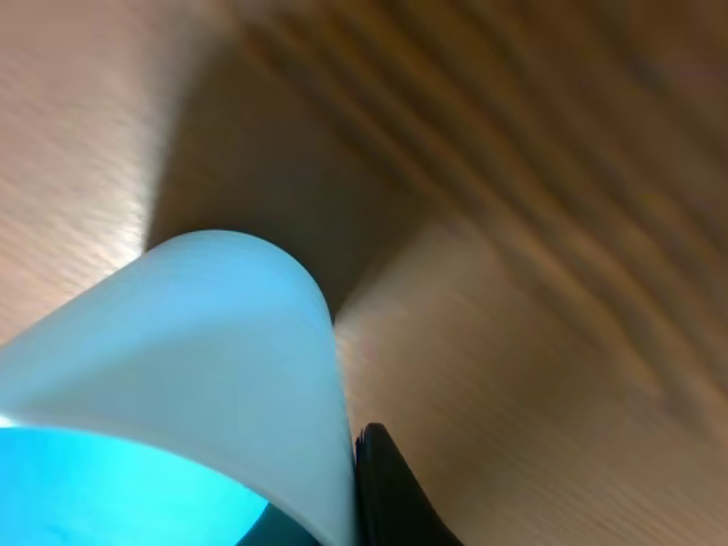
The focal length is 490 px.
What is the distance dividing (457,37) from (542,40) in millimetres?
19

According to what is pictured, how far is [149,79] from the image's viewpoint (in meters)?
0.110

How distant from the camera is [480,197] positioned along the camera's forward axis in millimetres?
127

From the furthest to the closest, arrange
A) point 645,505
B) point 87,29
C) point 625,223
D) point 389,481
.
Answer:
point 645,505 > point 625,223 > point 87,29 > point 389,481

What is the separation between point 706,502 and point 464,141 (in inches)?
6.83

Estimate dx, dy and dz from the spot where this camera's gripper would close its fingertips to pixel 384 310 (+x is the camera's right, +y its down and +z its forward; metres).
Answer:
(0.012, -0.023, 0.049)

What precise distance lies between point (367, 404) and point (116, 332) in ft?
0.345

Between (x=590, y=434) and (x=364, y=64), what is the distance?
0.464ft

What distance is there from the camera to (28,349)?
66 mm

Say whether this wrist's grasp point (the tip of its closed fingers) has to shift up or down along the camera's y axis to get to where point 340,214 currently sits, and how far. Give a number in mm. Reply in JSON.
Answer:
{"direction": "up", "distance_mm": 49}

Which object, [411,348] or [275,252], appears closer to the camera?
[275,252]

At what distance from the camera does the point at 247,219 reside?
0.421ft

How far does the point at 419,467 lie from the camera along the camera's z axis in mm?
179

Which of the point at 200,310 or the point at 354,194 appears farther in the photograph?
the point at 354,194

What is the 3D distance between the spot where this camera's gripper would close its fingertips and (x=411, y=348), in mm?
61

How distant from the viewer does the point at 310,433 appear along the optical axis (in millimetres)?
73

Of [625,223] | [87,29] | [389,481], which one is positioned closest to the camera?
[389,481]

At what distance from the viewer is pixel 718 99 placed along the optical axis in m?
0.117

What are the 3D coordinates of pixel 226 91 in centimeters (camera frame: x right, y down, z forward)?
(-3.2, -4.2, 11.2)

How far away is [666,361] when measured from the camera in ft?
0.512

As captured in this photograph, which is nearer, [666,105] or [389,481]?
[389,481]

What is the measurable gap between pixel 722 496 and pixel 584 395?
3.19 inches

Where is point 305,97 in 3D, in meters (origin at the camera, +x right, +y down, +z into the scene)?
(-0.014, -0.041, 0.114)

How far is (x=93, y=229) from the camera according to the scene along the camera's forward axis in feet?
0.422

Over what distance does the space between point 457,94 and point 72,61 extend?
0.088 metres

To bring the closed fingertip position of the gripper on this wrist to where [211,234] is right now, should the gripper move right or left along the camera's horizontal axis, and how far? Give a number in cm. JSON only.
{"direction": "left", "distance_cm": 3.3}

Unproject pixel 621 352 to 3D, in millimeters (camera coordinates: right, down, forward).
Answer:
(78, 24, 154)
